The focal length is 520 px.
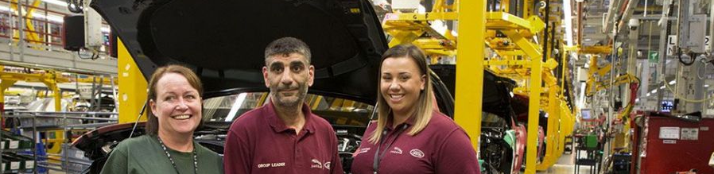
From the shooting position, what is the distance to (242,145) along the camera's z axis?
1.83 m

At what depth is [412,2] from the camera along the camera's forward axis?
4.54 meters

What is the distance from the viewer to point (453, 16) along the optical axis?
429 cm

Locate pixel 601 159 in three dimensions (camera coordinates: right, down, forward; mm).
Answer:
(4220, 1248, 8858)

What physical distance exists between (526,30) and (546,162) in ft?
18.9

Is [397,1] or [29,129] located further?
[29,129]

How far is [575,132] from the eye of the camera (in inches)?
955

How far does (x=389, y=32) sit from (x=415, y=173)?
3.07 meters

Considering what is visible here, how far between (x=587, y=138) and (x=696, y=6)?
287cm

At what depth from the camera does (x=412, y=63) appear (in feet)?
6.08

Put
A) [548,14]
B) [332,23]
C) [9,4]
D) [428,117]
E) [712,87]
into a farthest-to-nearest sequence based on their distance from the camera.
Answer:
1. [712,87]
2. [9,4]
3. [548,14]
4. [332,23]
5. [428,117]

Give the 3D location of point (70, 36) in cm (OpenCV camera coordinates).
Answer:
(-216, -38, 407)

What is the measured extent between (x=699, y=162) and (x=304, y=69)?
515cm

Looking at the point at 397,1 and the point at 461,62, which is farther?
the point at 397,1

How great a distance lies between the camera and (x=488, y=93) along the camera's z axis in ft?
21.0

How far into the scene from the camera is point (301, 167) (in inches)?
73.0

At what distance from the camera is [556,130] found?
11380 millimetres

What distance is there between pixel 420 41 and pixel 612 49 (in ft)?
22.5

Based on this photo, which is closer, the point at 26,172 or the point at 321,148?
the point at 321,148

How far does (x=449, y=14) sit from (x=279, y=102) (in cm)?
273

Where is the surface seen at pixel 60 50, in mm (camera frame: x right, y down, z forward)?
(-6385, -787, 11645)

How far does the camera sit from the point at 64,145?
21.3 ft

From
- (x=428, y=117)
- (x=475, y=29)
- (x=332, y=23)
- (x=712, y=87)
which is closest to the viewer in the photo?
(x=428, y=117)
